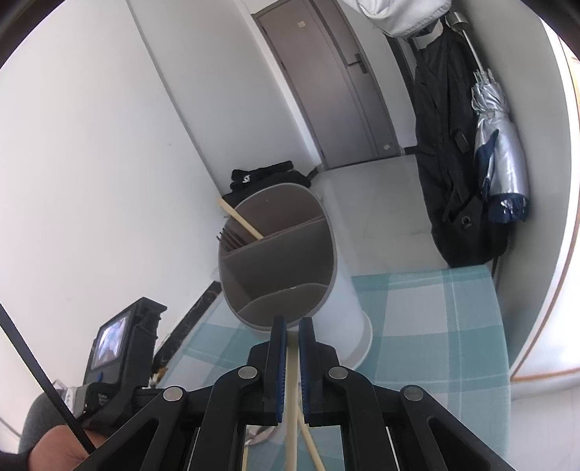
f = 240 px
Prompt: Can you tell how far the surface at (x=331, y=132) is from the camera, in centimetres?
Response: 234.8 cm

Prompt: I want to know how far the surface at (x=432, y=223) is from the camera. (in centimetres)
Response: 42.5 cm

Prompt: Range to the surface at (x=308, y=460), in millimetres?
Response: 145 mm

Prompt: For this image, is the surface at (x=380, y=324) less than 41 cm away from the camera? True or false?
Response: true

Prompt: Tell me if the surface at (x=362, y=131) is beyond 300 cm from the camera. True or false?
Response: false

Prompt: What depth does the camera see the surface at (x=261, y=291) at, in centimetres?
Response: 23.1 cm

